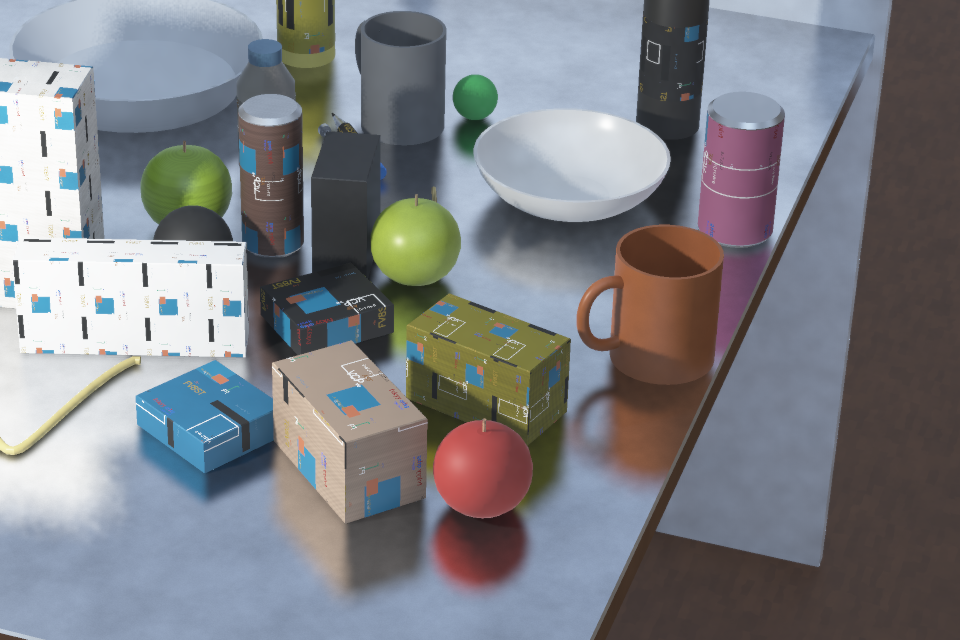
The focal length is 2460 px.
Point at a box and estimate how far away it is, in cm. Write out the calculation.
Pixel: (131, 297)
Edge pixels: (15, 295), (247, 299)
Apparent size = √((247 − 15)² + (299 − 295)²) = 232 px
Real size ≈ 18.2 cm
Distance from the camera = focal length × real size ÷ apparent size = 2460 × 18.2 ÷ 232 = 193.0 cm
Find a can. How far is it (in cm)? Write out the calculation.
Pixel: (271, 175)
Edge pixels: (269, 94), (274, 257)
Apparent size = √((274 − 269)² + (257 − 94)²) = 163 px
Real size ≈ 14.0 cm
Distance from the camera = focal length × real size ÷ apparent size = 2460 × 14.0 ÷ 163 = 211.3 cm
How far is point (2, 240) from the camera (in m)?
1.99
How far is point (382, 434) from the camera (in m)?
1.76
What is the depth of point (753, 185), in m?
2.10
